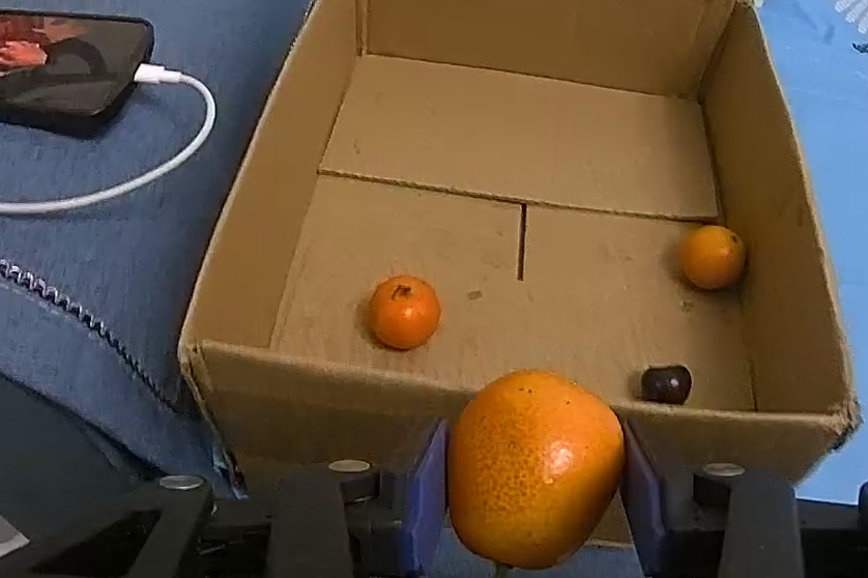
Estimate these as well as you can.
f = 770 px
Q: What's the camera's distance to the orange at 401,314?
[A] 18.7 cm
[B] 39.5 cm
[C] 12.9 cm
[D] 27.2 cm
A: [B] 39.5 cm
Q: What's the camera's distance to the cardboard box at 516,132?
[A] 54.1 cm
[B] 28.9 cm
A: [A] 54.1 cm
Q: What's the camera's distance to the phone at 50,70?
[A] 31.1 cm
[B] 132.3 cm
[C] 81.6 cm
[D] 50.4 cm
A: [A] 31.1 cm
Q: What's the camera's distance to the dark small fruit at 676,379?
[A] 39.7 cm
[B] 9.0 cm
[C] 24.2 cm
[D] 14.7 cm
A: [A] 39.7 cm
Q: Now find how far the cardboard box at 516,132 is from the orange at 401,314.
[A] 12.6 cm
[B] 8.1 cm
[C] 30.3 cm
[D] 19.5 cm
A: [D] 19.5 cm
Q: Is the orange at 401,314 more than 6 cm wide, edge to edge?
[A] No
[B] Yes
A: [A] No
